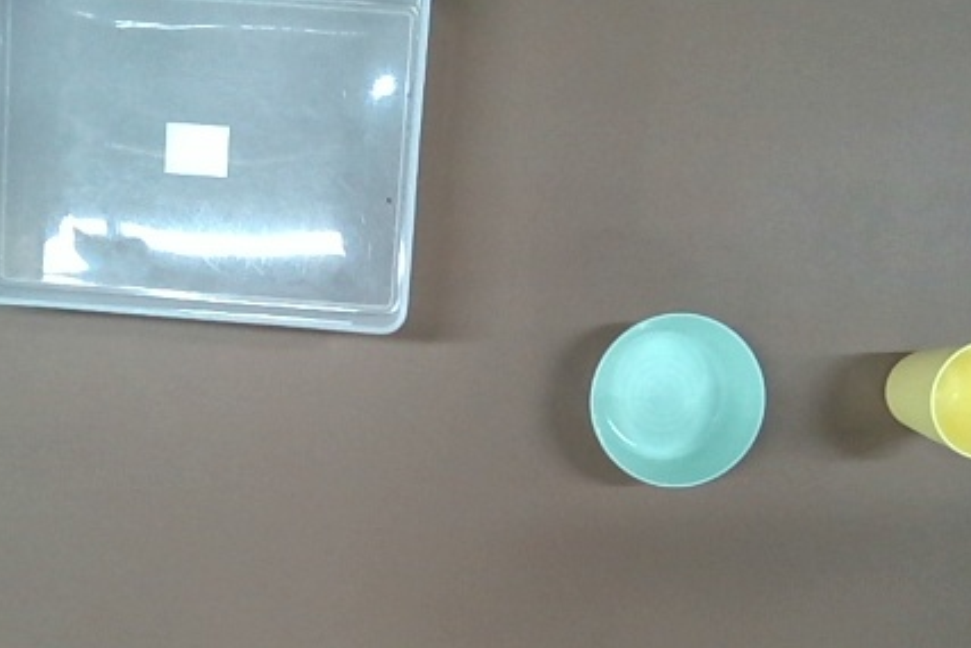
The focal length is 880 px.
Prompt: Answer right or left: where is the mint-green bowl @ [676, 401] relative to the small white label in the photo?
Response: right

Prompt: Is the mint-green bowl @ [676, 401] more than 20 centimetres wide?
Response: no

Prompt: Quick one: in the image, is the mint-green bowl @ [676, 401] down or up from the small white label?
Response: down

